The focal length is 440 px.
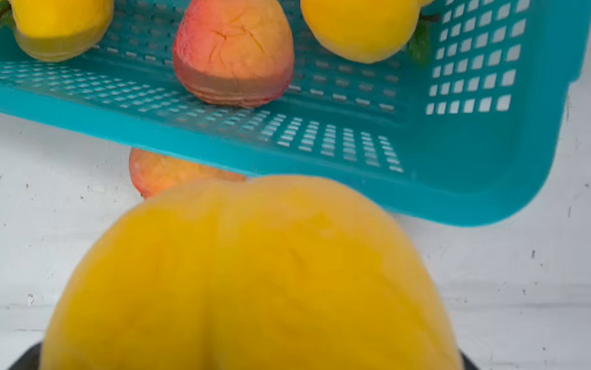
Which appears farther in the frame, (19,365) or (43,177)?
(43,177)

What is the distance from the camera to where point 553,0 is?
18.2 centimetres

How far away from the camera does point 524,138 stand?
0.19 meters

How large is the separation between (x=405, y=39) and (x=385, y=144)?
5.5 centimetres

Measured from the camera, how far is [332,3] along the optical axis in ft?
0.74

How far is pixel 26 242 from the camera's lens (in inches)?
12.30

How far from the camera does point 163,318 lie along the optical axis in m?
0.07

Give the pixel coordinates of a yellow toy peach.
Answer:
[244,302]

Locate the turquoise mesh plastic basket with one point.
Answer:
(501, 194)

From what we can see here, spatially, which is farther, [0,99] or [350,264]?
[0,99]

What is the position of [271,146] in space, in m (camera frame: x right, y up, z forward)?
(-0.012, 0.017, 0.199)

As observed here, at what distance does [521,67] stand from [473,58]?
0.04m

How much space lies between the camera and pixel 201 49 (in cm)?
22.7

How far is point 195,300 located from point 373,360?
0.093ft

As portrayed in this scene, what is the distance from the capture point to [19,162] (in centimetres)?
30.9

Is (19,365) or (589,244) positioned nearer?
(19,365)

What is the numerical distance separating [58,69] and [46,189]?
0.290ft

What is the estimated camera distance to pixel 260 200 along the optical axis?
0.272 feet

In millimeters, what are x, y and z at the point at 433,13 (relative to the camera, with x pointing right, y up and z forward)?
(83, 98, 267)
